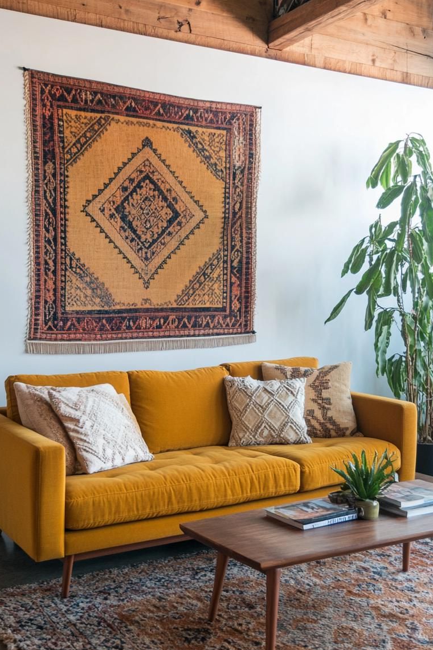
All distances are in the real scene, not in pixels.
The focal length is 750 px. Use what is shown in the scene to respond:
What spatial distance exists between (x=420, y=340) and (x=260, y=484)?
191cm

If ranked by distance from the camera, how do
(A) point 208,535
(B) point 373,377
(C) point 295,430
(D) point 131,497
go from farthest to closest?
(B) point 373,377
(C) point 295,430
(D) point 131,497
(A) point 208,535

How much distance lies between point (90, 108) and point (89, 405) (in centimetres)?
182

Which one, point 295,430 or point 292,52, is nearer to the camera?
point 295,430

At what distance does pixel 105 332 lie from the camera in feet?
14.2

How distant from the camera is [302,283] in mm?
5102

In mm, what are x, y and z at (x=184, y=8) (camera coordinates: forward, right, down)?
(4572, -194, -1905)

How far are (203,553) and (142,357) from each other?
1.46 meters

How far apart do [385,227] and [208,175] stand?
1341 mm

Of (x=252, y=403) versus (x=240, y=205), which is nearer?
(x=252, y=403)

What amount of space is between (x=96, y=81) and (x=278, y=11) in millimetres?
1383

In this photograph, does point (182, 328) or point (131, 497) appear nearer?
point (131, 497)

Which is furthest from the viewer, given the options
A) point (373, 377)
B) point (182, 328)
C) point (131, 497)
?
point (373, 377)

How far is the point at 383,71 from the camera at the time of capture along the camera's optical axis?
17.8ft

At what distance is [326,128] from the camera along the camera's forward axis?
515cm

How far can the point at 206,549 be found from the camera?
338 centimetres

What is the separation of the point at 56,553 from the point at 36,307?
5.42 feet

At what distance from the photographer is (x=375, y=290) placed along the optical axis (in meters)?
4.69

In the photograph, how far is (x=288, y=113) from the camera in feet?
16.4

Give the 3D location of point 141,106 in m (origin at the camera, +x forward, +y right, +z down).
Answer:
(4.40, -0.43, -1.27)

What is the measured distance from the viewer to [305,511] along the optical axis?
265cm

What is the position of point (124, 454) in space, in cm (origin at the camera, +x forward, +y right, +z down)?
(330, -40, 57)

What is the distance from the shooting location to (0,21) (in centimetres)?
396
